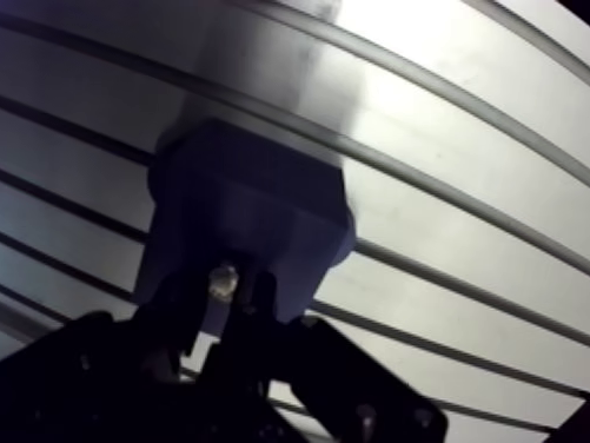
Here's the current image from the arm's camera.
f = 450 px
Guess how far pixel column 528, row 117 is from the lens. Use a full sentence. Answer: Pixel column 528, row 117 is at a depth of 21.5 cm.
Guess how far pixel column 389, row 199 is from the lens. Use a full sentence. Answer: Pixel column 389, row 199 is at a depth of 24.3 cm.
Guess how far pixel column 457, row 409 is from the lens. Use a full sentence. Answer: Pixel column 457, row 409 is at a depth of 32.3 cm.
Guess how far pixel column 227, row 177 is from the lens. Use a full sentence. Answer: Pixel column 227, row 177 is at a depth of 17.2 cm.
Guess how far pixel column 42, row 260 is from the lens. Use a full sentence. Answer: Pixel column 42, row 260 is at a depth of 28.1 cm.
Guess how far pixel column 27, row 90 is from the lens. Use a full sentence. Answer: Pixel column 27, row 90 is at a depth of 22.4 cm.
